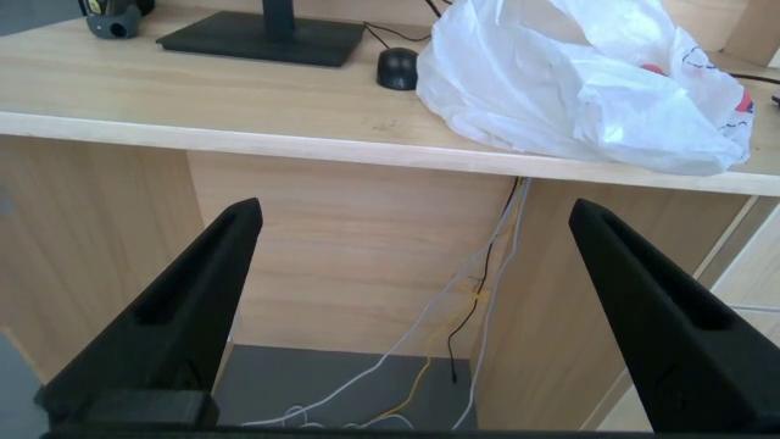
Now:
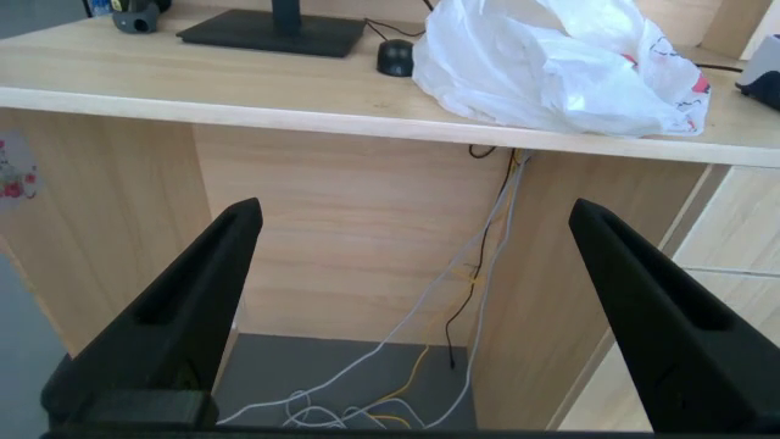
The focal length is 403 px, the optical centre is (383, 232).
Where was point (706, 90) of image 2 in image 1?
[749, 109]
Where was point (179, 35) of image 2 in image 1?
[159, 42]
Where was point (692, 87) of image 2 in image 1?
[736, 106]
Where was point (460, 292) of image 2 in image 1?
[463, 304]
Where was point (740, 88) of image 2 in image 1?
[777, 102]
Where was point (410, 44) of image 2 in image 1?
[413, 53]
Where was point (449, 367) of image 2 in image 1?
[451, 381]
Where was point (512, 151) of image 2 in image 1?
hidden
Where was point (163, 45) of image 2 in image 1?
[143, 53]
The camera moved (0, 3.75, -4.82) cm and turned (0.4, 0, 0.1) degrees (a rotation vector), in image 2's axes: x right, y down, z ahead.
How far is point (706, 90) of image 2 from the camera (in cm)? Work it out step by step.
Same point in image 1: (749, 109)
Lens distortion: too large to triangulate
Depth by eye ≈ 42.5 cm
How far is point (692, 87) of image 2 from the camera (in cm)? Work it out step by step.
Same point in image 1: (736, 106)
Lens distortion: too large to triangulate
Depth by eye ≈ 40.9 cm
